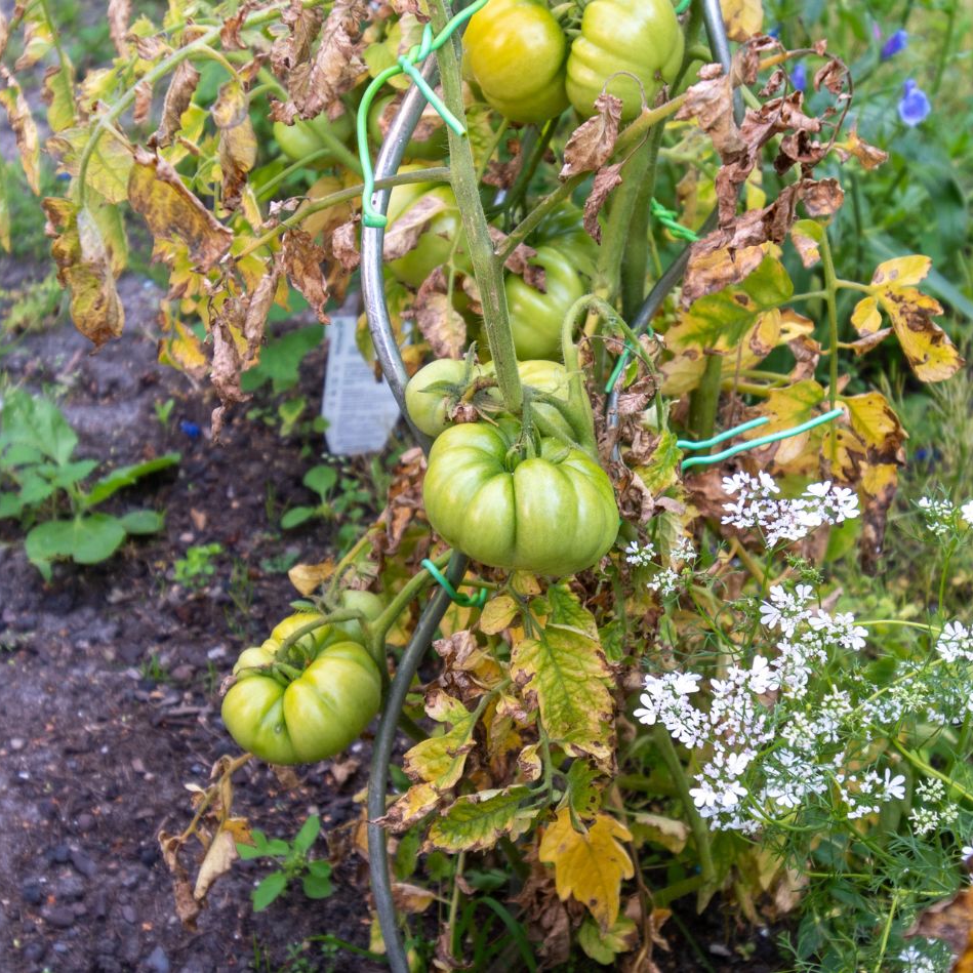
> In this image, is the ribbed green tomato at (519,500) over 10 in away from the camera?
yes
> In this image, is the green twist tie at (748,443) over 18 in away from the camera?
yes
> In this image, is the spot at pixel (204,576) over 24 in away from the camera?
yes
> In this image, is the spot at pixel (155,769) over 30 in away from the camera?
yes
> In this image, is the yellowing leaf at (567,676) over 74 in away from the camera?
no
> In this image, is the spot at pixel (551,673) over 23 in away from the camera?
yes
